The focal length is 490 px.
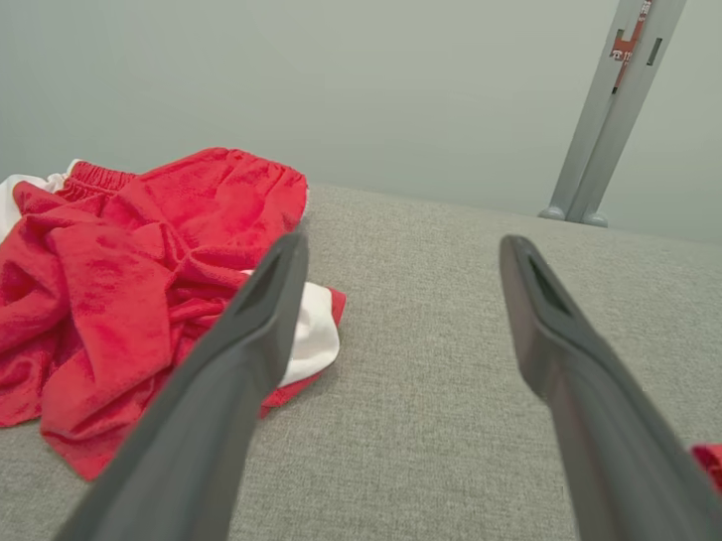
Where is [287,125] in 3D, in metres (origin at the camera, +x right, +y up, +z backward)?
(-0.107, 0.212, -0.694)

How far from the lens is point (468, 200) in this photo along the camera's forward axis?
2.376 feet

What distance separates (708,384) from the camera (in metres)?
0.260

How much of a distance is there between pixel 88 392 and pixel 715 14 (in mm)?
735

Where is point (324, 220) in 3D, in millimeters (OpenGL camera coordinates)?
(-27, 38, -364)

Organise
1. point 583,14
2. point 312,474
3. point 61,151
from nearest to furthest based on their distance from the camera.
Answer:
1. point 312,474
2. point 583,14
3. point 61,151

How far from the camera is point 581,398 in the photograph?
0.069 m

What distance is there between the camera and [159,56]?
65.9 centimetres

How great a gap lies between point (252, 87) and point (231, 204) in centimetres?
43.0

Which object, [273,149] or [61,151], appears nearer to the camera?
[273,149]

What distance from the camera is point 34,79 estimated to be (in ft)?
2.308

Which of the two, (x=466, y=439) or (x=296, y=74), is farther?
(x=296, y=74)

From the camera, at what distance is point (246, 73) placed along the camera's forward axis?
2.161ft

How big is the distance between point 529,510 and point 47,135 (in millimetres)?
847

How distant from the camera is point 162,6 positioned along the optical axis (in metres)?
0.620

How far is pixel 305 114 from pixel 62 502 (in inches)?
22.92

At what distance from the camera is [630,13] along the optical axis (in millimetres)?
551

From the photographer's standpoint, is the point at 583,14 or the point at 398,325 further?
the point at 583,14

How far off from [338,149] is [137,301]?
1.728 ft

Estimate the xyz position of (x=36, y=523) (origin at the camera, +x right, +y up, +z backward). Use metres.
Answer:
(-0.117, -0.091, -0.184)

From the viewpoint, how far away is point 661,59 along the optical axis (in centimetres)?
57.5

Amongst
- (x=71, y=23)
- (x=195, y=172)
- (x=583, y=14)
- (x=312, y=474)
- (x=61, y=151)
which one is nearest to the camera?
(x=312, y=474)

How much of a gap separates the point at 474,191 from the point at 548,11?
26.2 cm
